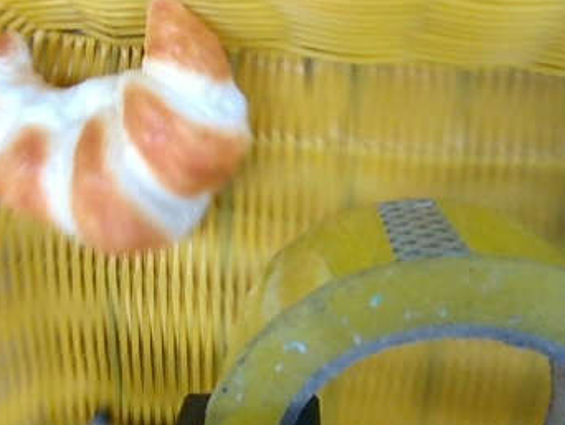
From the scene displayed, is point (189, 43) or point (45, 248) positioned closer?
point (189, 43)

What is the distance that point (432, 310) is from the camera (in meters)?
0.13

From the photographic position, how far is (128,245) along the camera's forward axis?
0.730ft

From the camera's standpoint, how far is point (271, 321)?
0.13m

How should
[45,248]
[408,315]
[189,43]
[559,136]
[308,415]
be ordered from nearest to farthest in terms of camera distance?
[408,315] < [308,415] < [189,43] < [559,136] < [45,248]

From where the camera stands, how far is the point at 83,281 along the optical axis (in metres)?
0.27

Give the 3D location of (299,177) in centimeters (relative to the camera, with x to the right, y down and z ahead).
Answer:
(0.7, -1.4, 25.6)

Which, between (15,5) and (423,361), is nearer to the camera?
(15,5)

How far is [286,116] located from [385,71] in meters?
0.04

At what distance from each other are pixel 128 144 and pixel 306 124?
2.87 inches

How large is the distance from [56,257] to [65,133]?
76 mm

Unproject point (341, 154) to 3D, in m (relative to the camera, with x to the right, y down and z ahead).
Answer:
(0.023, -0.023, 0.252)

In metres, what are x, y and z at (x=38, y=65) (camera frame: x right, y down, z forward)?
(-0.092, -0.055, 0.241)

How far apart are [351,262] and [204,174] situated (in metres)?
0.10

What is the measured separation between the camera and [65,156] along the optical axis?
0.21 metres

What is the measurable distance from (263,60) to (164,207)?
7.0 centimetres

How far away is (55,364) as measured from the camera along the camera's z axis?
28.5 cm

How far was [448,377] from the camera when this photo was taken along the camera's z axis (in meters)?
0.28

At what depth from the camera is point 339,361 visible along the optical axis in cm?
13.0

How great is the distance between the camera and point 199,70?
0.681ft

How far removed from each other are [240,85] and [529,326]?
155 mm

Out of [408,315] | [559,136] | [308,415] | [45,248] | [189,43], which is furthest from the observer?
[45,248]

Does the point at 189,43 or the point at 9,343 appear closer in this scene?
the point at 189,43
